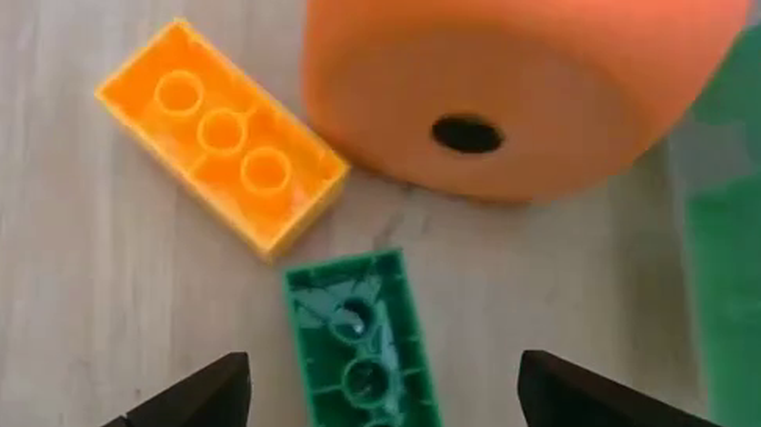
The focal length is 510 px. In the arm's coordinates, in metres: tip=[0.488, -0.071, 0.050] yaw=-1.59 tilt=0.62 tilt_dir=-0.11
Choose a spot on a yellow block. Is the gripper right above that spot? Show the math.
Yellow block: pixel (223, 133)
Going straight down, the gripper lands at: (367, 379)
Gap right in the picture ~ -0.039 m
Gap up in the picture ~ 0.065 m
Picture right, in the arm's axes = (cos(yaw), sin(yaw)) = (cos(-1.59), sin(-1.59)) = (-0.019, -1.000)
Picture up, in the arm's axes = (-sin(yaw), cos(yaw)) = (1.000, -0.019)
Move = gap right * picture right + gap up * picture up = -0.039 * (-0.019, -1.000) + 0.065 * (1.000, -0.019) = (0.066, 0.038) m
Target = tip + move = (0.488, -0.071) + (0.066, 0.038) = (0.554, -0.033) m
Distance to move = sqrt(0.066**2 + 0.038**2) = 0.076 m
Lined up (within 0.02 m)? 0.076 >= 0.02, so no
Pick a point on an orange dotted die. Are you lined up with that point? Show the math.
Orange dotted die: pixel (520, 71)
Going straight down, the gripper lands at: (367, 379)
Gap right in the picture ~ 0.023 m
Gap up in the picture ~ 0.052 m
Picture right, in the arm's axes = (cos(yaw), sin(yaw)) = (cos(-1.59), sin(-1.59)) = (-0.019, -1.000)
Picture up, in the arm's axes = (-sin(yaw), cos(yaw)) = (1.000, -0.019)
Move = gap right * picture right + gap up * picture up = 0.023 * (-0.019, -1.000) + 0.052 * (1.000, -0.019) = (0.052, -0.024) m
Target = tip + move = (0.488, -0.071) + (0.052, -0.024) = (0.540, -0.095) m
Distance to move = sqrt(0.052**2 + (-0.024)**2) = 0.057 m
Lined up (within 0.02 m)? 0.057 >= 0.02, so no
